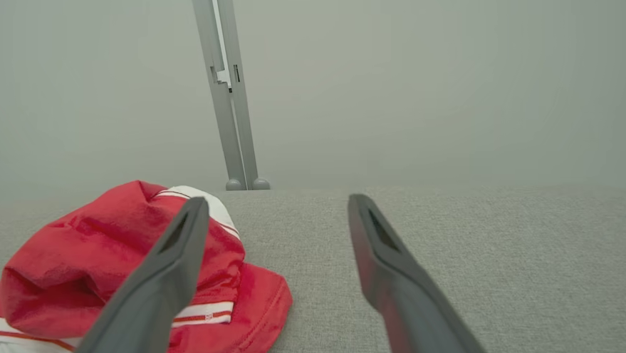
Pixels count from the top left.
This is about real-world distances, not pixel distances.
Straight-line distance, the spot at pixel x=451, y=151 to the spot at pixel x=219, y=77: 50.5 cm.
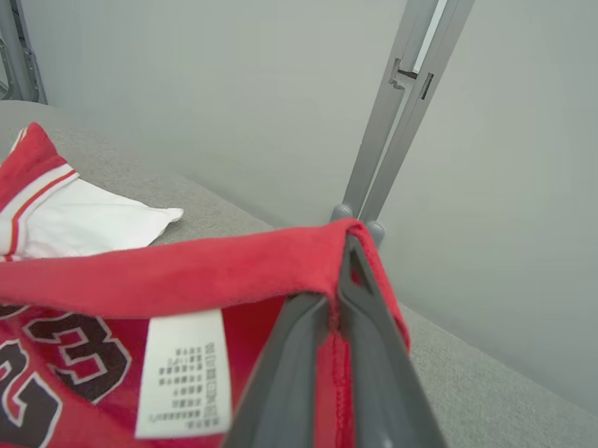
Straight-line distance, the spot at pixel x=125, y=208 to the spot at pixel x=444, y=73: 41.1 cm.
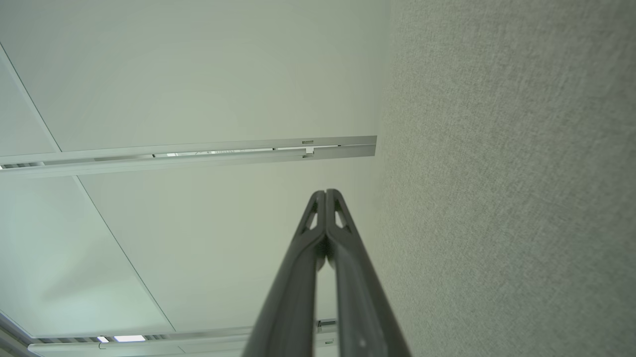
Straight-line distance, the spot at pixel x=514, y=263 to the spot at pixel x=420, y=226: 11.8 cm.
